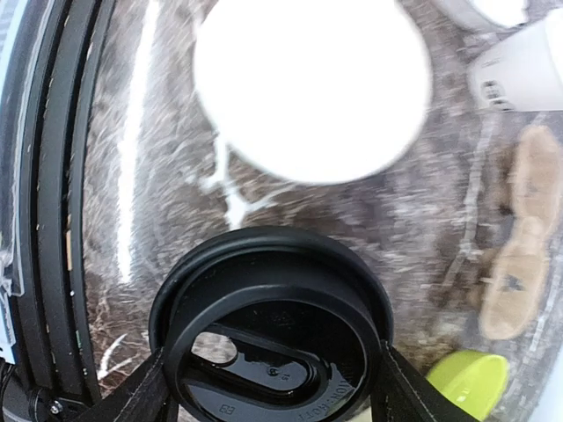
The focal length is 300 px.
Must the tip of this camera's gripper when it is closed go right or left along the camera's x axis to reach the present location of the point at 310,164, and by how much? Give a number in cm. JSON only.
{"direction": "right", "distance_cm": 2.6}

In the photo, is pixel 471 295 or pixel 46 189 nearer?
pixel 46 189

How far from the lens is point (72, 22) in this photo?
167 mm

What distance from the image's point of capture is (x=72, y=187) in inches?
7.18

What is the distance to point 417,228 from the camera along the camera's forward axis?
0.773 feet

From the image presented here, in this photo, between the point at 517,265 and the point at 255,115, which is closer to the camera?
the point at 255,115

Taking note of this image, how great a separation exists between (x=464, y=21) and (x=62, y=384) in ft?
1.68

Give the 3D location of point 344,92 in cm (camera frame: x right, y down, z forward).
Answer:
(5.4, -9.0, 21.2)

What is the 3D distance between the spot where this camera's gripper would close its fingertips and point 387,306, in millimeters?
43

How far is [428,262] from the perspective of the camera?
242 millimetres

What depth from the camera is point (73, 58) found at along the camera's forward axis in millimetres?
171

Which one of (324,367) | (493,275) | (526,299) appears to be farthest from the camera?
(526,299)

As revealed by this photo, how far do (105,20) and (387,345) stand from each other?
10.44 inches

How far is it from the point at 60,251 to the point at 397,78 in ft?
0.98

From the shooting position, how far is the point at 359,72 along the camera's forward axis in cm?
21.3

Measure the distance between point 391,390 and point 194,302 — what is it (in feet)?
0.20

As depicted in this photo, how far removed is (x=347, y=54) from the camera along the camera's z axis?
0.21 meters

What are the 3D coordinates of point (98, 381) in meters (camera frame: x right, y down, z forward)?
(-0.147, 0.143, 0.198)

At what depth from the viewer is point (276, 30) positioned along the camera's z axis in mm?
198

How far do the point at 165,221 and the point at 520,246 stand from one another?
0.31 m

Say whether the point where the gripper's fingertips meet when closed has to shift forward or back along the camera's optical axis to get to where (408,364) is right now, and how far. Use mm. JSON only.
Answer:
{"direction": "back", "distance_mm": 19}

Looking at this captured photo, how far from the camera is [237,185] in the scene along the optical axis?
205mm

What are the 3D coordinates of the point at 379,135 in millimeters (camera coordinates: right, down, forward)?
(83, -59, 221)

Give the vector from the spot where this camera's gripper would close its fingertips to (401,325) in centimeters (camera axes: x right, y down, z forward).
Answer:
(11.6, 5.1, 15.0)

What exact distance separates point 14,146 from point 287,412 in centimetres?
24.6

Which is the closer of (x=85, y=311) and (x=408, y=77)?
(x=85, y=311)

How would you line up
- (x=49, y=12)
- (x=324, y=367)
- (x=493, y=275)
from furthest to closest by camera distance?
(x=493, y=275)
(x=49, y=12)
(x=324, y=367)
